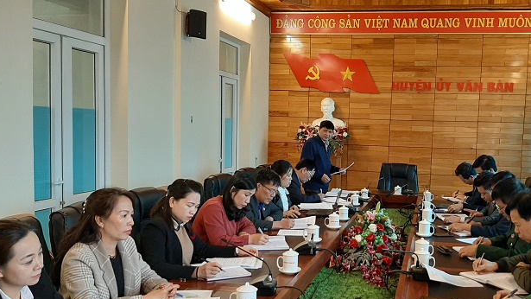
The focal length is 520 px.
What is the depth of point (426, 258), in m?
2.800
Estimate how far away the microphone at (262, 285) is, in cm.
252.1
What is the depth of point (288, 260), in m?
2.945
